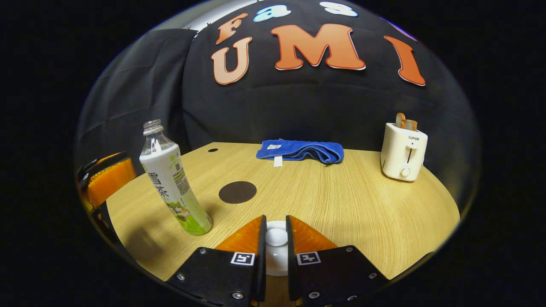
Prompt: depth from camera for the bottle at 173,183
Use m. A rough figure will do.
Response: about 0.13 m

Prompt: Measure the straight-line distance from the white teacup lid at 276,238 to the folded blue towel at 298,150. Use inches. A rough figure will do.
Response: about 16 in

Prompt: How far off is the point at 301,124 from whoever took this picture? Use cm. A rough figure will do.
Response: about 56 cm

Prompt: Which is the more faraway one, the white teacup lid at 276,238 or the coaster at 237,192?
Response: the coaster

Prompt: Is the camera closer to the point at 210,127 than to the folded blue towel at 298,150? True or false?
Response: false

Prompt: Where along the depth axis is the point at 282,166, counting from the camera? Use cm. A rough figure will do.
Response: about 44 cm

